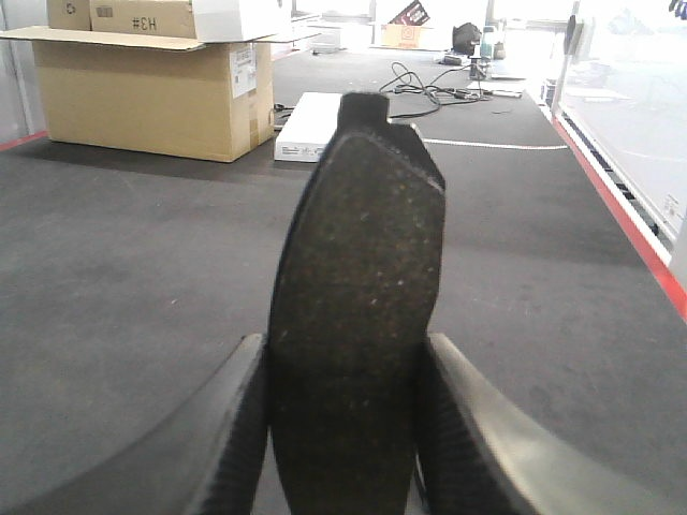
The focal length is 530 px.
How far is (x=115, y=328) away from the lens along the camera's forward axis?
597 mm

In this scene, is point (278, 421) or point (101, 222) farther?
point (101, 222)

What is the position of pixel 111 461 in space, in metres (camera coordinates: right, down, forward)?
(-0.032, 0.031, 0.073)

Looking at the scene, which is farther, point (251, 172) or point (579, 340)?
point (251, 172)

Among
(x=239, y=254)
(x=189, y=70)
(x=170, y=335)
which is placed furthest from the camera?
(x=189, y=70)

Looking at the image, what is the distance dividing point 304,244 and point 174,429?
1.67 inches

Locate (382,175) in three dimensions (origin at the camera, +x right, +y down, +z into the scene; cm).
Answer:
(0.8, -1.3, 10.6)

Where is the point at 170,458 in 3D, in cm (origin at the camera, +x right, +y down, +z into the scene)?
(-2.4, 3.0, 7.4)

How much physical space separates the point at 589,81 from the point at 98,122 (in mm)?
1253

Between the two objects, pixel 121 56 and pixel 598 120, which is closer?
pixel 121 56

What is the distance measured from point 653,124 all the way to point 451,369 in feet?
3.394

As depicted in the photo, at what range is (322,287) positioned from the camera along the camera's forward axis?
110 millimetres

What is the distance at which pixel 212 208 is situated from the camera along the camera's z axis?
92.2 cm

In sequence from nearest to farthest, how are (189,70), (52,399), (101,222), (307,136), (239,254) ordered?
(52,399)
(239,254)
(101,222)
(189,70)
(307,136)

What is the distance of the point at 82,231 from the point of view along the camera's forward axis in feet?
2.697

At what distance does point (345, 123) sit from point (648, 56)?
114.2 cm

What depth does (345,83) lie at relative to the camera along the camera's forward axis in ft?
7.348

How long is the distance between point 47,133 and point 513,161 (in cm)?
107.5

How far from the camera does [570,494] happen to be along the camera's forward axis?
0.066 meters

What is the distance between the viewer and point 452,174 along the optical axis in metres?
1.134

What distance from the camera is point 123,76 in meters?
1.123

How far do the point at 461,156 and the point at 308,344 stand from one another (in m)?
1.206

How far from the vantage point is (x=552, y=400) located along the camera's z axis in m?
0.516
